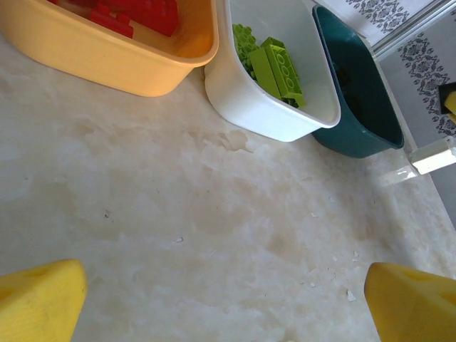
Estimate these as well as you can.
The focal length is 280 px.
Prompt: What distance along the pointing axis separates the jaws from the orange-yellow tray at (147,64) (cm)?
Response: 14.4 centimeters or so.

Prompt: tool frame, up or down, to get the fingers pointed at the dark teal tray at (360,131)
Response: In the end effector's frame, pointing straight at the dark teal tray at (360,131) requires the gripper to move down.

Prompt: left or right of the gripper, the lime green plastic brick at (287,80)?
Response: It's right for the lime green plastic brick at (287,80).

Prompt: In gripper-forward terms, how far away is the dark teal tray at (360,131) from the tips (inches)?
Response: 10.6 inches forward.

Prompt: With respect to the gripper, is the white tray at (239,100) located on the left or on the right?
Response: The answer is right.

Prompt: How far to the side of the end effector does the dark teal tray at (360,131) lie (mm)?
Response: Something like 169 millimeters right.

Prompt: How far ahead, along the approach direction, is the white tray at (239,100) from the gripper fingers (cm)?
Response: About 19.9 centimeters along the axis.

